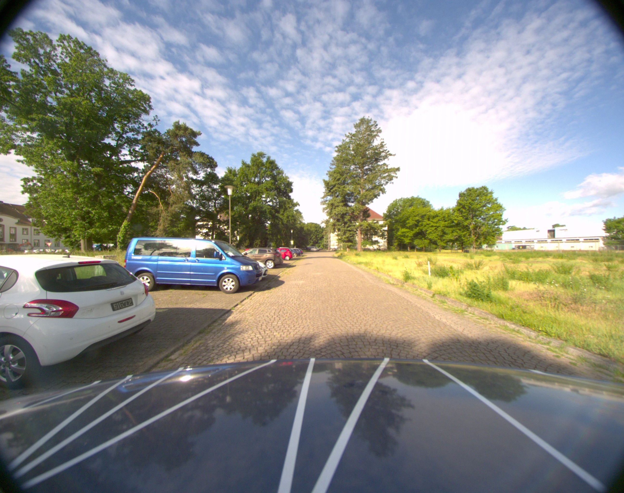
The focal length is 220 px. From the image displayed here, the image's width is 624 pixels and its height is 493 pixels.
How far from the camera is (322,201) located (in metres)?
52.7

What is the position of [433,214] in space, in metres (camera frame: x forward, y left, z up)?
(48.10, -26.38, 7.48)

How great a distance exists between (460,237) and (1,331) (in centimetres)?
4547

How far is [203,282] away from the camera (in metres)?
7.61

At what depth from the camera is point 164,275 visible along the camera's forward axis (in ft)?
24.9

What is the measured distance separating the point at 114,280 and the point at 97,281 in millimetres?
239

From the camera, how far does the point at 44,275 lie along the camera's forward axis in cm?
285

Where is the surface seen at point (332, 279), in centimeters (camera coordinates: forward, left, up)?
(1132, -101, -156)

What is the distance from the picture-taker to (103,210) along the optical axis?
28.1 meters

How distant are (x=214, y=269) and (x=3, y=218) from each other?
109759 mm

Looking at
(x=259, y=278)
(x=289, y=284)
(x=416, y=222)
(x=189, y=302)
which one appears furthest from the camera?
(x=416, y=222)

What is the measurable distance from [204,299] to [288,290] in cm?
298

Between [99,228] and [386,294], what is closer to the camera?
[386,294]

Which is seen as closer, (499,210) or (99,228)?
(99,228)

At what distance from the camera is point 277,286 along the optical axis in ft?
32.8

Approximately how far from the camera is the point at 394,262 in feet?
69.0

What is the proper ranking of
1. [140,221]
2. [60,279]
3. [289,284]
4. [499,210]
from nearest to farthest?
[60,279]
[289,284]
[499,210]
[140,221]

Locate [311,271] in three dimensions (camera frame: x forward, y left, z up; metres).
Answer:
(14.93, 0.12, -1.54)

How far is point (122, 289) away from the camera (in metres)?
3.56

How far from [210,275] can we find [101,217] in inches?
1325

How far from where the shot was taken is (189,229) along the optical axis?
160ft

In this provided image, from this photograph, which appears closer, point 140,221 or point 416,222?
point 140,221

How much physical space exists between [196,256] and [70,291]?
5.17 meters
